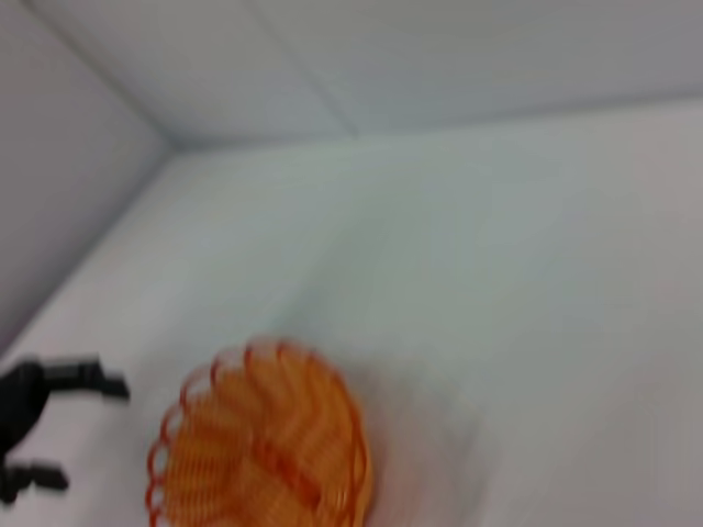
Q: Can you see the basket? Yes or no?
A: Yes
Q: How far away from the viewer does point column 622, row 138 sit? Give it in millimetres. No need to be exact. Leave out the unit.
A: 407
Q: What's the depth of point column 97, row 18 in this frame? Give it in millimetres. No need to be exact. Leave out the unit.
A: 727
